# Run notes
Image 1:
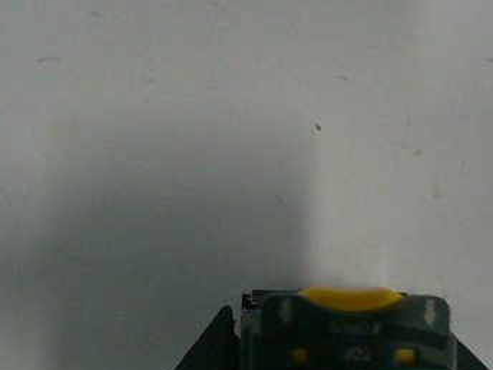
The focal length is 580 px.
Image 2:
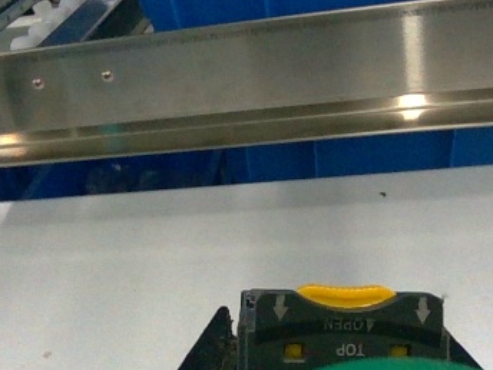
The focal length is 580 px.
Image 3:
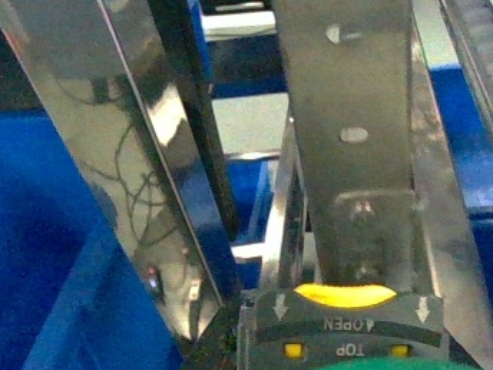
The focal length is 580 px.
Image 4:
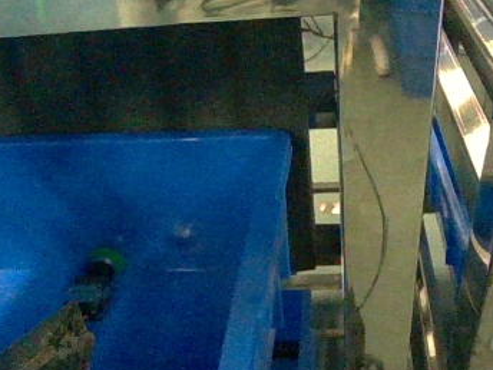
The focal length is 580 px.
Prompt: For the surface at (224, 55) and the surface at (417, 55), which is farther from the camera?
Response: That would be the surface at (224, 55).

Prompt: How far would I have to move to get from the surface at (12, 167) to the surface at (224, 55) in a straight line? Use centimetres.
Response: I get 24.9 cm.

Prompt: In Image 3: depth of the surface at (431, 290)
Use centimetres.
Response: Around 28.8 cm.

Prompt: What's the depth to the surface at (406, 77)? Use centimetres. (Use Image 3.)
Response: Roughly 21.8 cm.

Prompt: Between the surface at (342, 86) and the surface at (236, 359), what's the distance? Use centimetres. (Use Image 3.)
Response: Close to 16.9 cm.

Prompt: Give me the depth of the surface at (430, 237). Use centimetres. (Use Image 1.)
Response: Depth: 10.7 cm.

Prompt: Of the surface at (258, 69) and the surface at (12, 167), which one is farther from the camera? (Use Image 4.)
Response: Farther: the surface at (12, 167)

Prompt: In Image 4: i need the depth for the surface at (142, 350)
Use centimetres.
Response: About 55.0 cm.

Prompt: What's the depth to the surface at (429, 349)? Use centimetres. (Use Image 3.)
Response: Estimated at 7.5 cm.

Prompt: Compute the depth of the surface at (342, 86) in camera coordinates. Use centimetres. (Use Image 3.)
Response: About 22.7 cm.

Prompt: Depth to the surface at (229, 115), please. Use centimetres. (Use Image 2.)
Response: Around 43.5 cm.

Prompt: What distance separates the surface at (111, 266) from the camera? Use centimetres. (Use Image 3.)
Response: The camera is 36.2 cm from the surface at (111, 266).

